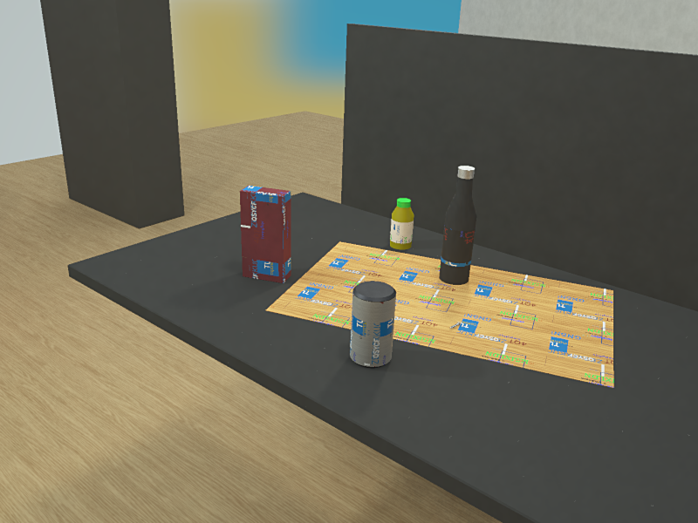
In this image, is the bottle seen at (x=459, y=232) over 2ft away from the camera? yes
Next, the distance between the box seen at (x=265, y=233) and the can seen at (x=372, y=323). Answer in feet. 1.2ft
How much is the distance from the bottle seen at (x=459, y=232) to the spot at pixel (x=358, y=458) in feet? 3.5ft
